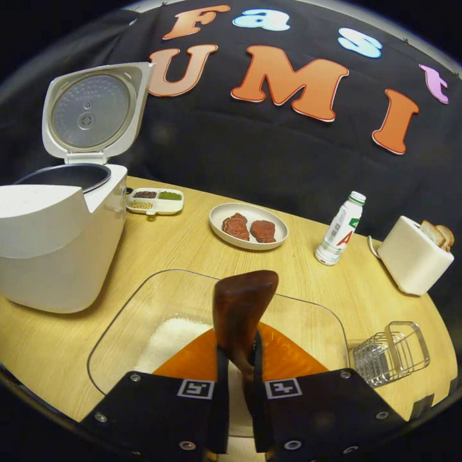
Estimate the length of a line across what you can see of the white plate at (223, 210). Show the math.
Physical size ~ 20.5 cm
Edge pixels: (209, 217), (287, 236)
Size in pixels = sqrt((287 - 209)**2 + (236 - 217)**2) = 80 px
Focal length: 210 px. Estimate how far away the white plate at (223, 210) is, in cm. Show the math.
Depth = focal length * physical size / size in pixels = 210 * 20.5 / 80 = 53.8 cm
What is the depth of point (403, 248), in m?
0.424
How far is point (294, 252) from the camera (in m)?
0.479
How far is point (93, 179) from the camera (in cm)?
29.8
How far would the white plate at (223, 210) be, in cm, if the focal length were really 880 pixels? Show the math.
Depth = focal length * physical size / size in pixels = 880 * 20.5 / 80 = 225.5 cm
